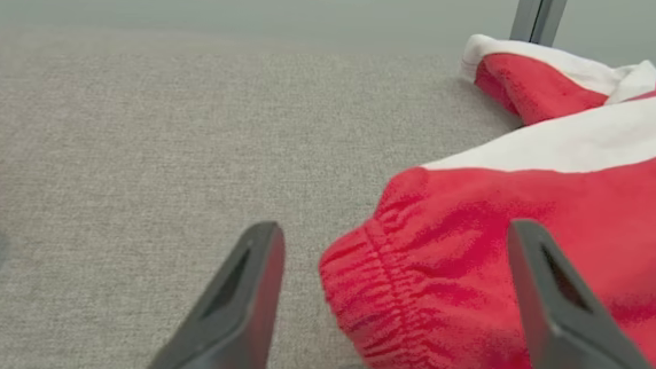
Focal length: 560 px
What depth does the camera see the spot at <202, 267> at? Tell me briefly. The depth is 212 millimetres.
What depth does the camera see the spot at <45, 330> at? Tell me briefly. The depth is 192 millimetres.
What depth does the camera see the spot at <15, 83> at? Tell me briefly. The depth is 318 millimetres.
What depth does the camera see the spot at <256, 268> at? Tell me briefly. The depth is 94 millimetres.
